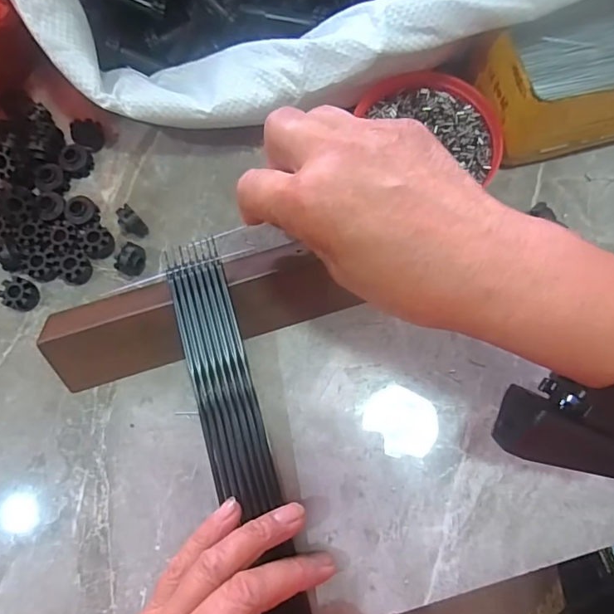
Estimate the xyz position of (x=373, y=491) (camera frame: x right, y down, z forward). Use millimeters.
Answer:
(38, 105, 262)

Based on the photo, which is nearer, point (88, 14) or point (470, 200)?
point (470, 200)

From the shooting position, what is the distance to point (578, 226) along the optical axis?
12.08 inches

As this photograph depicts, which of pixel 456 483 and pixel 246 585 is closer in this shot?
pixel 246 585

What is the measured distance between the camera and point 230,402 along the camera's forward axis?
259 millimetres

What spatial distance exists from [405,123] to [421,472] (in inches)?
7.15

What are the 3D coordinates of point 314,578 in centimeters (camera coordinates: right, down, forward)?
(0.4, 13.7, 22.8)

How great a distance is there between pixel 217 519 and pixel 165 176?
21.7cm

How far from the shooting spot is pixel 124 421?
275mm

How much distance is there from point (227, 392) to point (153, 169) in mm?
160

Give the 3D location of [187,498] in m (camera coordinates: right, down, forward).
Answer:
(-0.068, 0.108, 0.262)

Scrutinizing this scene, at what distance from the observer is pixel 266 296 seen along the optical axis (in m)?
0.27

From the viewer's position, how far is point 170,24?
316mm

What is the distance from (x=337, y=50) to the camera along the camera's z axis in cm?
27.0

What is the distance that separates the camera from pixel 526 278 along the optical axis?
7.26 inches

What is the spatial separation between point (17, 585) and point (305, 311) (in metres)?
0.22

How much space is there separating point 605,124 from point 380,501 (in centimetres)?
26.4

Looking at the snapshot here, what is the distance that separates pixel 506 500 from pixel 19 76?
1.340ft

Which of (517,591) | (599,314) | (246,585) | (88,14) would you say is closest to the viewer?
(599,314)

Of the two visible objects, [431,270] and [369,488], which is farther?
[369,488]

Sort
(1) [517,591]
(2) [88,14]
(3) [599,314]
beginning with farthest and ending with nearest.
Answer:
1. (1) [517,591]
2. (2) [88,14]
3. (3) [599,314]

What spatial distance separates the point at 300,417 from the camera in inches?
10.77

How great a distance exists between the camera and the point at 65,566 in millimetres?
253
